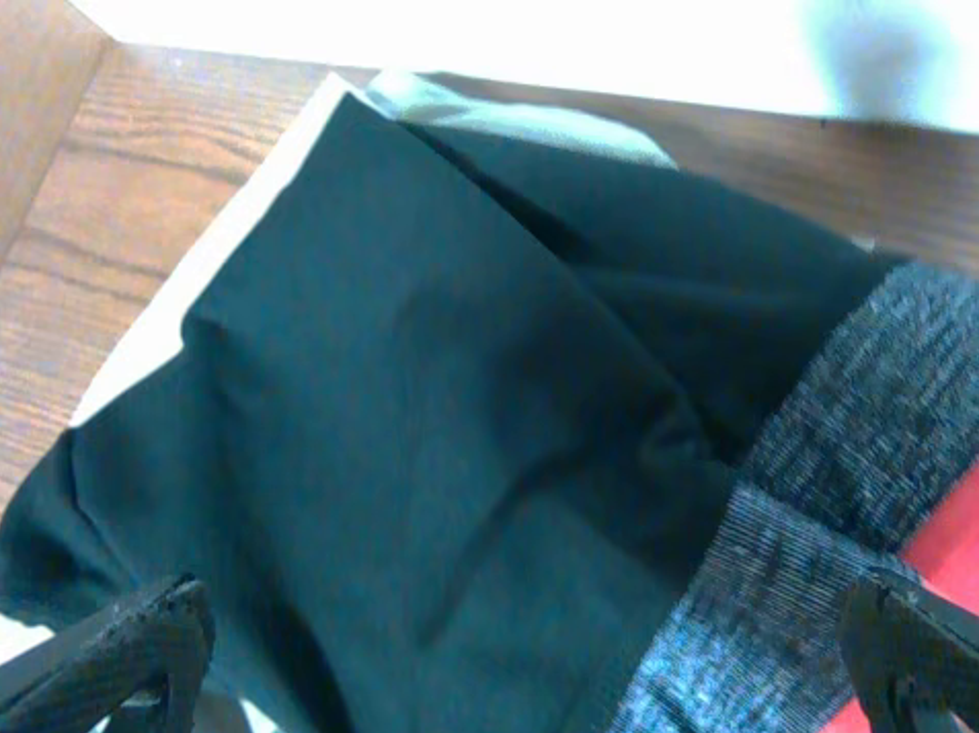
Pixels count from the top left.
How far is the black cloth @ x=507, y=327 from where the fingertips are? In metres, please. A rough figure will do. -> 0.13 m
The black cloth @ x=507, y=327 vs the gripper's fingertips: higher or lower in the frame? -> higher
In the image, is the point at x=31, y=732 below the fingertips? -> yes
